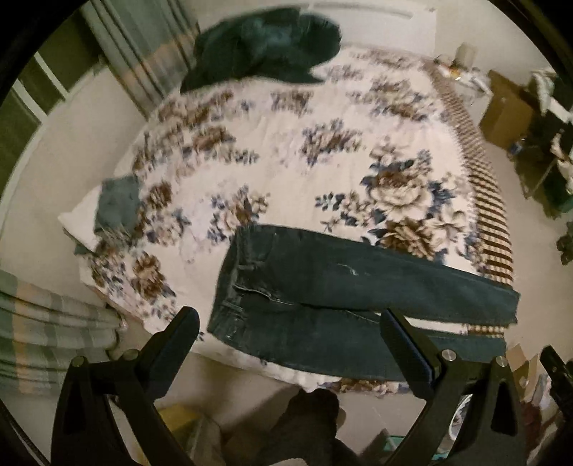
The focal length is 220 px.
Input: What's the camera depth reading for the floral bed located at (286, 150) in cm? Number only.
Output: 66.6
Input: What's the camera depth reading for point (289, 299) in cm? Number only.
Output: 51.0
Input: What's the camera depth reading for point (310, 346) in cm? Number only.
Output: 47.9
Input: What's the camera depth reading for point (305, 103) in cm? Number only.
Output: 75.1
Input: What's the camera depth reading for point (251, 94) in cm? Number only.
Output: 81.5
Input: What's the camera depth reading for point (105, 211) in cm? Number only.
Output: 60.3
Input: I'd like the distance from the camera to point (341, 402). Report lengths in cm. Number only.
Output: 78.7
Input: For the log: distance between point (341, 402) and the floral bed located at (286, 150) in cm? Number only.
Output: 104.5
